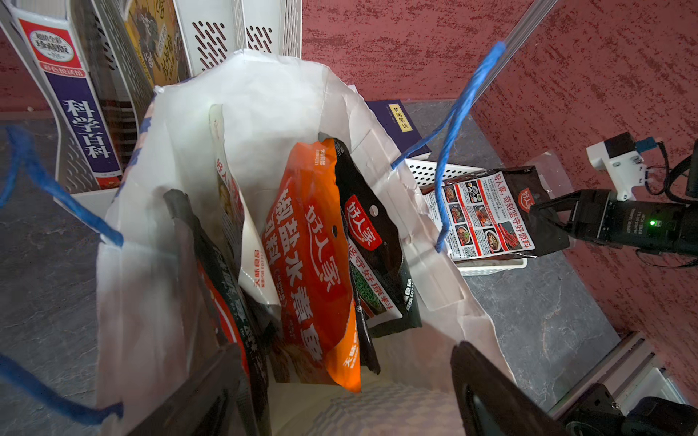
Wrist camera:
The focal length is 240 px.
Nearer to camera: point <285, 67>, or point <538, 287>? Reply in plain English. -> The nearer to the camera, of point <285, 67> and point <538, 287>, is point <285, 67>.
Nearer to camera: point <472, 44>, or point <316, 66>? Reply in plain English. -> The nearer to the camera, of point <472, 44> and point <316, 66>, is point <316, 66>.
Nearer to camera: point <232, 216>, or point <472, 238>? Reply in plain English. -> The nearer to the camera, of point <232, 216> and point <472, 238>, is point <232, 216>.
